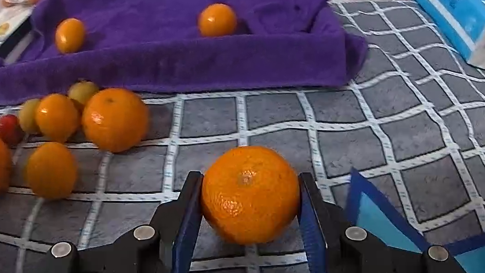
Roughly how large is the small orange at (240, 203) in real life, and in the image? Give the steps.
Actual span: about 3.7 cm
Endpoints: (216, 230), (283, 159)
Span in the image = sqrt((283 - 216)^2 + (230 - 159)^2) = 98 px
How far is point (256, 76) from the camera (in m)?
0.19
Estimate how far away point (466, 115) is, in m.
0.16
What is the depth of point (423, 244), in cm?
10.9
